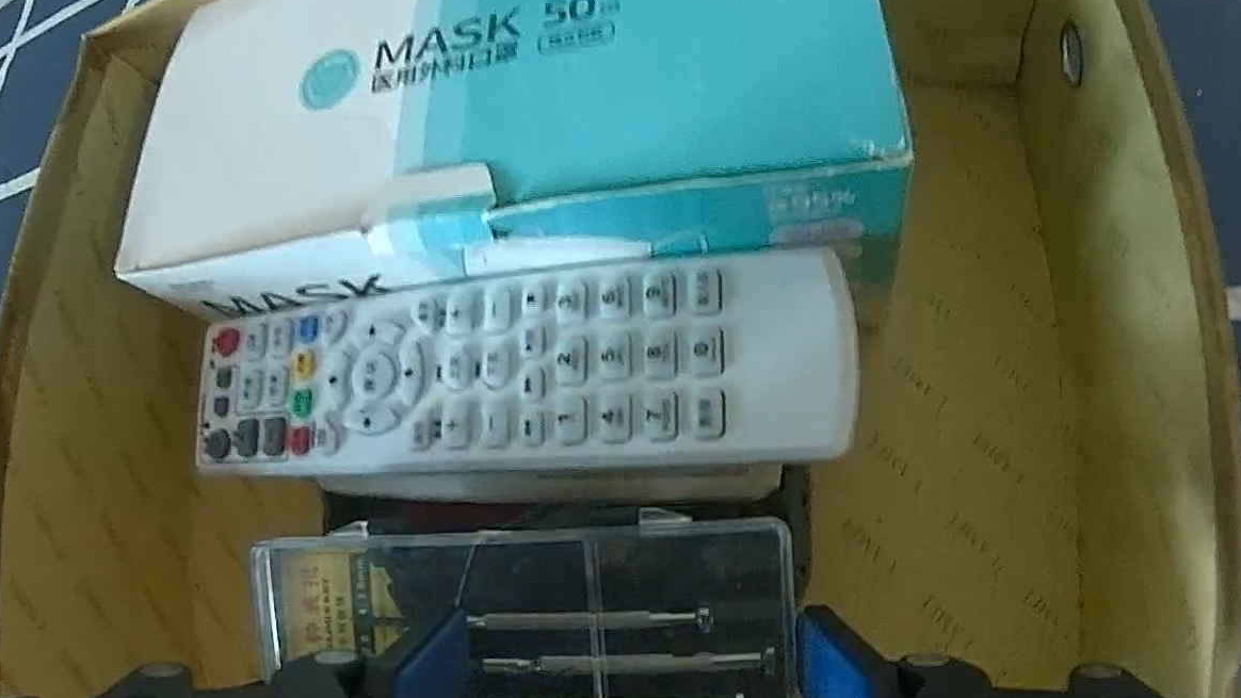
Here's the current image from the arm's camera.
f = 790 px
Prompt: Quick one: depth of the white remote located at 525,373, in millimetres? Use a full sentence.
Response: The depth of the white remote located at 525,373 is 178 millimetres.

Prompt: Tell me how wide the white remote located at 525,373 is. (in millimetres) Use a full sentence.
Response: The physical width of the white remote located at 525,373 comes out to 47 millimetres.

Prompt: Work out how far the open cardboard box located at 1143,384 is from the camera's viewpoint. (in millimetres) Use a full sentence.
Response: Measured from the camera, the open cardboard box located at 1143,384 is 155 millimetres away.

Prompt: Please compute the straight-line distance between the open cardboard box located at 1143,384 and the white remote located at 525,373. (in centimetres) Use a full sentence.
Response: Measured point to point, the open cardboard box located at 1143,384 and the white remote located at 525,373 are 14.4 centimetres apart.

